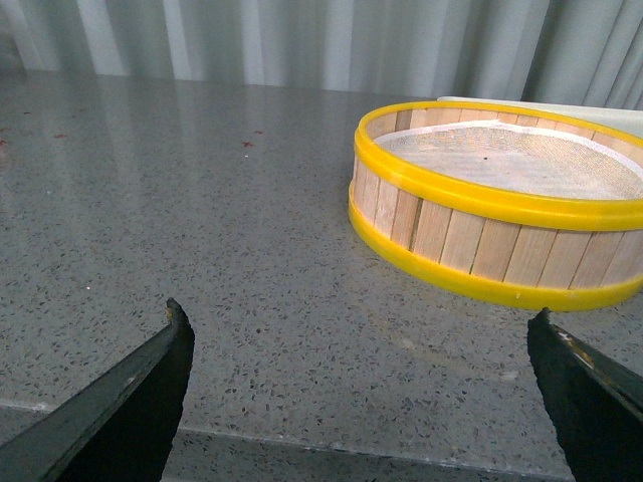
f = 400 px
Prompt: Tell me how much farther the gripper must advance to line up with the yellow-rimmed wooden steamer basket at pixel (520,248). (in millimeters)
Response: ~103mm.

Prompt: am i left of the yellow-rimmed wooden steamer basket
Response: Yes.

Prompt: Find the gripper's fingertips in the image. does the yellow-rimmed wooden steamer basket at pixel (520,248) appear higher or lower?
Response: Higher.

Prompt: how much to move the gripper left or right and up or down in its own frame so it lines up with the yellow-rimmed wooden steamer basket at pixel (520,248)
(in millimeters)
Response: Right: 96mm, down: 36mm.

